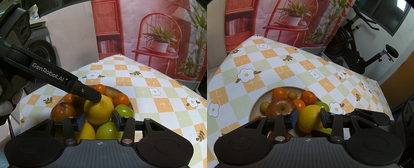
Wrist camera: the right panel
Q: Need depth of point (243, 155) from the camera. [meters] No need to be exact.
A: 0.04 m
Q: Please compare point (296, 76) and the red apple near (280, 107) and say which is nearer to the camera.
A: The red apple near (280, 107)
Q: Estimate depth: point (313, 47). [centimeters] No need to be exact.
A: 114 cm
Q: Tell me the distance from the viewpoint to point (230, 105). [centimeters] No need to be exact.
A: 17 cm
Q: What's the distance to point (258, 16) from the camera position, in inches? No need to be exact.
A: 17 in
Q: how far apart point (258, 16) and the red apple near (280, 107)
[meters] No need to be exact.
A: 0.62 m
